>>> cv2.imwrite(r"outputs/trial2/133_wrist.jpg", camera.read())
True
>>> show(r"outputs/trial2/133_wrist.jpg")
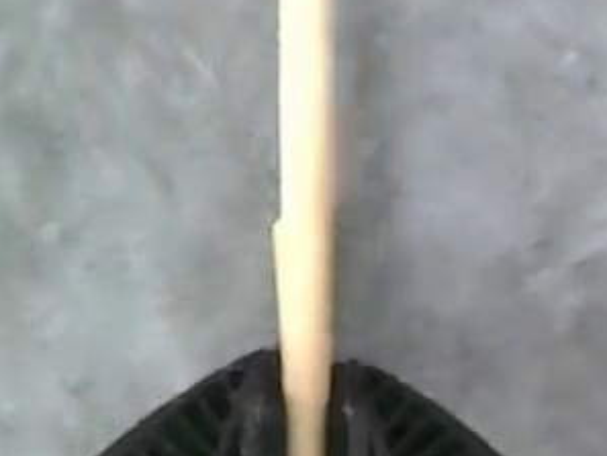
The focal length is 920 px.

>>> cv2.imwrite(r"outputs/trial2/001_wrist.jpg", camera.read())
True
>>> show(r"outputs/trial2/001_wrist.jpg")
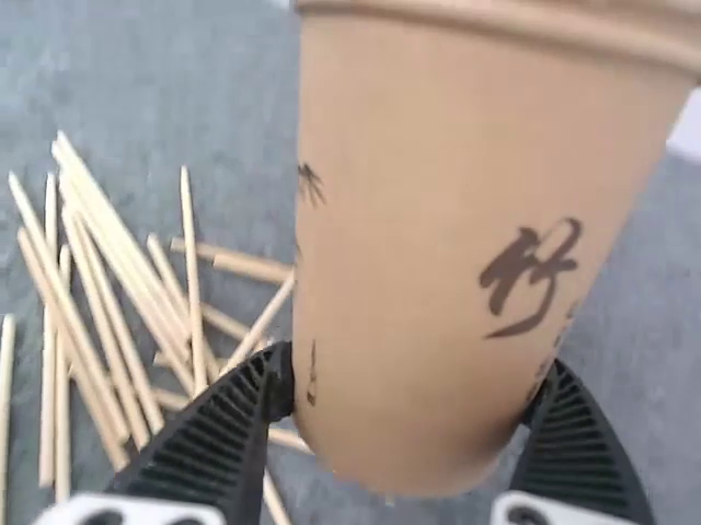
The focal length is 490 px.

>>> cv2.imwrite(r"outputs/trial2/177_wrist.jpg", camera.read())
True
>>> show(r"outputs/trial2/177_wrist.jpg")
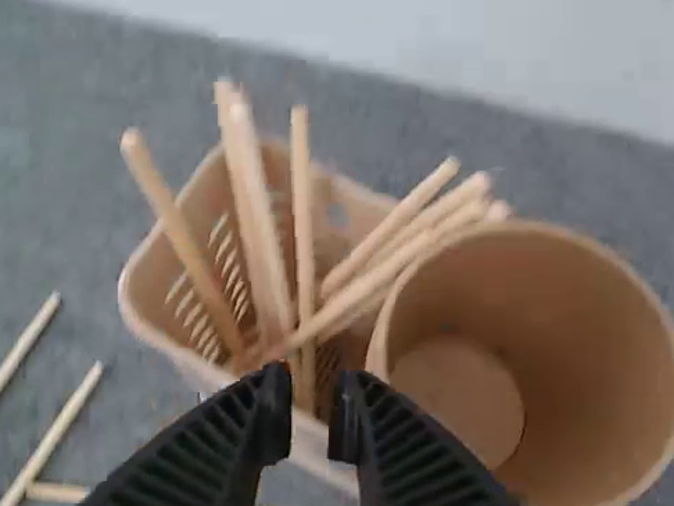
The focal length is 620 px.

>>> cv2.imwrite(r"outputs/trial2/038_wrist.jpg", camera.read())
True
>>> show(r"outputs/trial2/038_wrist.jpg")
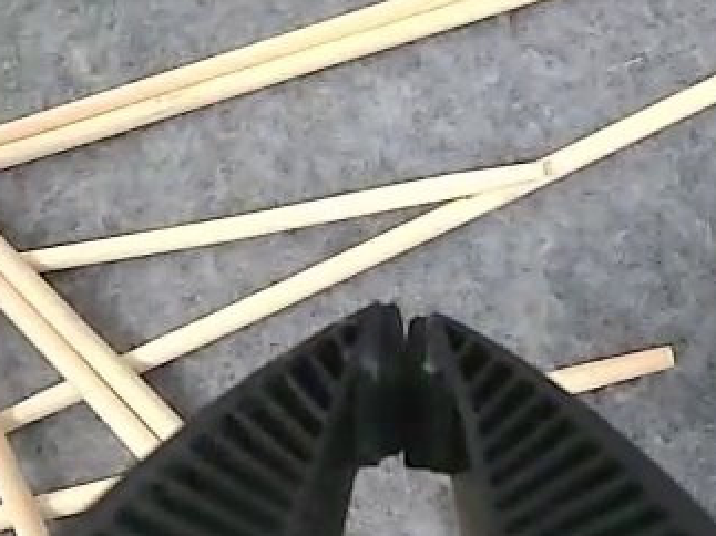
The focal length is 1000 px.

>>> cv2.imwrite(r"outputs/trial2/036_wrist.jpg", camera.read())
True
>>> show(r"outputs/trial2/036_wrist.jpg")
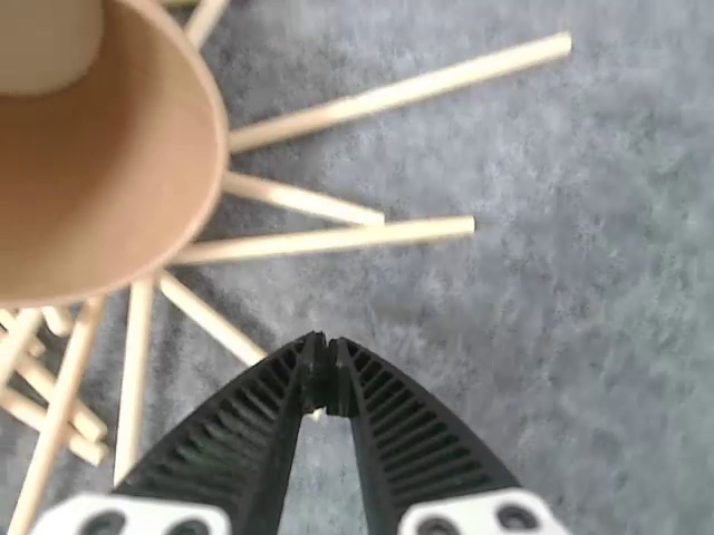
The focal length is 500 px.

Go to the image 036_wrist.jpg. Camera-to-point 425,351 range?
Point 425,351 sits about 149 millimeters away.

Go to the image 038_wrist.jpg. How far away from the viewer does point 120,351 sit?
Approximately 240 millimeters.

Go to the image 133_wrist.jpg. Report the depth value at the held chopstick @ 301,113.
Maybe 109 millimeters.

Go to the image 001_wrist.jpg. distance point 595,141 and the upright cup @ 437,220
About 22 millimeters, straight-line.

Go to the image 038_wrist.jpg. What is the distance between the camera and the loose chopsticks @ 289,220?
Looks like 234 millimeters.

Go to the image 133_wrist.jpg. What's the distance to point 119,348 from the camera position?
It's about 128 millimeters away.

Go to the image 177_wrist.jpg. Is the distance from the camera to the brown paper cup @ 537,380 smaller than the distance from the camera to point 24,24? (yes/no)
yes

